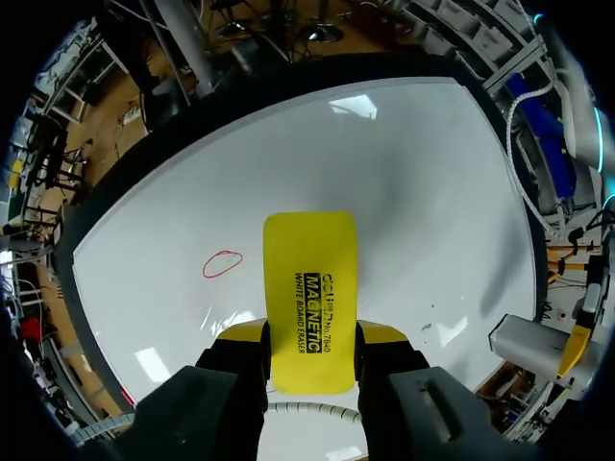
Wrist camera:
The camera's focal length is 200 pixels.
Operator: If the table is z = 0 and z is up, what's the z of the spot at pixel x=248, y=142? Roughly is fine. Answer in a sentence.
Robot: Relative to the table, the height of the spot at pixel x=248, y=142 is 0.00 m.
